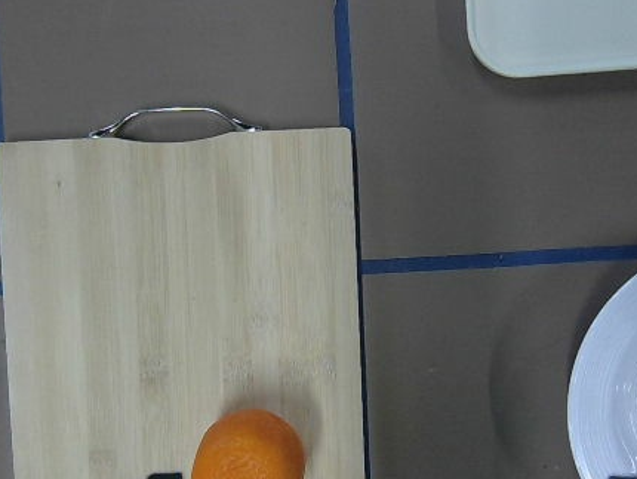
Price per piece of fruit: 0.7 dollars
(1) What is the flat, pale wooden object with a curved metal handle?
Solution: It is a cutting board.
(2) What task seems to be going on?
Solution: Picking up or placing a fruit
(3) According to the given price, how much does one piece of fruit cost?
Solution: One piece of fruit costs 0.7 dollars.
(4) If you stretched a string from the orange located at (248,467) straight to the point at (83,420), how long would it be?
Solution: 13.9 centimetres
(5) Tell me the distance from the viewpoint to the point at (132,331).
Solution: 46.7 centimetres
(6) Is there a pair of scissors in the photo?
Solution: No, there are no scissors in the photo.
